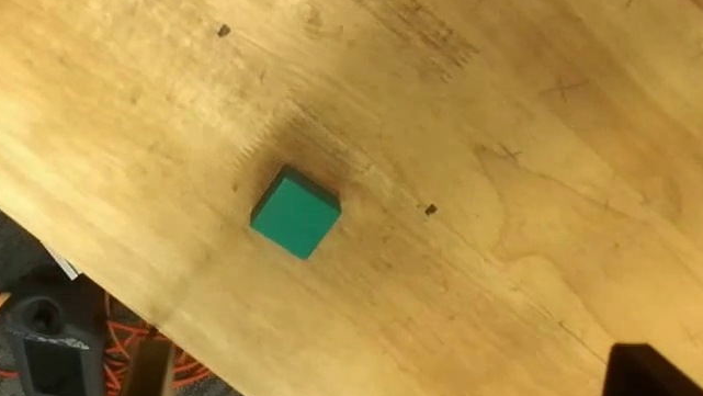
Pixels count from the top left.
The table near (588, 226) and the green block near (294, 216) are 6.1 inches apart.
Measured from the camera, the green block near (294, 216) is 15.6 inches away.
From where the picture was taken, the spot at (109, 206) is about 16.3 inches away.
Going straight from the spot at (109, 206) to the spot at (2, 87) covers 3.2 inches.
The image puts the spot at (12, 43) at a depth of 15.2 inches.
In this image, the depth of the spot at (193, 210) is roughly 16.4 inches.
